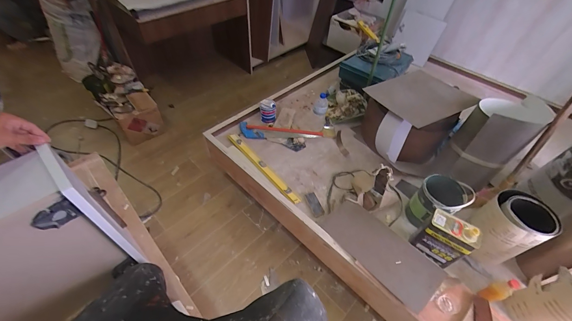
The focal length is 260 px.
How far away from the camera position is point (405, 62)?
64.69 inches

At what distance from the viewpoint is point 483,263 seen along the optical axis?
1035mm

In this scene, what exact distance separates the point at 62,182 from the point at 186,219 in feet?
3.294

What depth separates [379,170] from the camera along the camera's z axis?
1.167 m

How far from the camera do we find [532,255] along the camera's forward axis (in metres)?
0.966

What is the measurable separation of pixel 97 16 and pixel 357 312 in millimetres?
1944

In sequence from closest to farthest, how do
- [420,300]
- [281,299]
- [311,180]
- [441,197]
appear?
[281,299], [420,300], [441,197], [311,180]

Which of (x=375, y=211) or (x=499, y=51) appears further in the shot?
(x=499, y=51)

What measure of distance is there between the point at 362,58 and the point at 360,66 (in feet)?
0.159

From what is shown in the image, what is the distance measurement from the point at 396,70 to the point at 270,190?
113.2cm

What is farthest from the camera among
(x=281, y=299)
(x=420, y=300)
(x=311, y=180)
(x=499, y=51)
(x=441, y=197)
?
(x=499, y=51)

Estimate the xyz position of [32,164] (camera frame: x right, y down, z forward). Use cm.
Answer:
(-50.1, 0.8, 50.4)

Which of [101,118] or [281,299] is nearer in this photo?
[281,299]

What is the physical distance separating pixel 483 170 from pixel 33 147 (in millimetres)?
1502

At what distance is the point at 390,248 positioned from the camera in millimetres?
1024

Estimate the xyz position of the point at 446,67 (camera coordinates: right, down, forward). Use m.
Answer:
(1.175, -0.683, 1.866)

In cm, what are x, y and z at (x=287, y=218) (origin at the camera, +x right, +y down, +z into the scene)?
(0.8, 27.2, 119.6)

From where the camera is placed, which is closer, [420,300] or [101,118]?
[420,300]

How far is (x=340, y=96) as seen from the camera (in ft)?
5.122

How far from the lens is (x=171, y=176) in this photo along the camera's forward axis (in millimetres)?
1527

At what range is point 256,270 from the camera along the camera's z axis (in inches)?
53.49

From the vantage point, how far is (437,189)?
109.2cm

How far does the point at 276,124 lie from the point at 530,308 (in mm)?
1276
